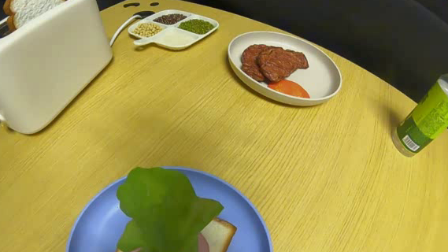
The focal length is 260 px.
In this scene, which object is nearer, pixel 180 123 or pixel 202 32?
pixel 180 123

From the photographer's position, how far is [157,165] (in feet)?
0.952

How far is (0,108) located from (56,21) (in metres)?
0.147

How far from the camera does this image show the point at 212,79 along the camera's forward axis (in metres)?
0.406

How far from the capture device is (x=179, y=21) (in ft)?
1.700

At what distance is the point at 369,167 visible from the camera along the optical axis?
1.073 feet

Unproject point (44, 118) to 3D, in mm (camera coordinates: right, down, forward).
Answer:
(-239, -20, 291)

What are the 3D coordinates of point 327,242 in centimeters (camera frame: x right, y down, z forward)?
(12.5, 14.3, 24.9)

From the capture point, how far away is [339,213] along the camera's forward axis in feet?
0.903

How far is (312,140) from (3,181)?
0.429 meters

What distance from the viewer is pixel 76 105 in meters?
0.343

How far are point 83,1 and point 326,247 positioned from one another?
465 mm

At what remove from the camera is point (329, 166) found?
32.0 centimetres

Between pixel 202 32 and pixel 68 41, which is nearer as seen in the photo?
pixel 68 41

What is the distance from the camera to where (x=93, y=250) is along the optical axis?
191mm

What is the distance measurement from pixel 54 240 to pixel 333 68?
51.8 centimetres

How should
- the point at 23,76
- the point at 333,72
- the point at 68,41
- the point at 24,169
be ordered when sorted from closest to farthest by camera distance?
the point at 23,76 < the point at 24,169 < the point at 68,41 < the point at 333,72

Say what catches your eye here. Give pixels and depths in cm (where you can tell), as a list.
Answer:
- leafy greens [166,209]
- white plate [326,75]: 44.0 cm
- bread slice [218,238]: 21.8 cm
- white toaster [39,65]: 25.1 cm
- blue plate [91,238]: 19.6 cm
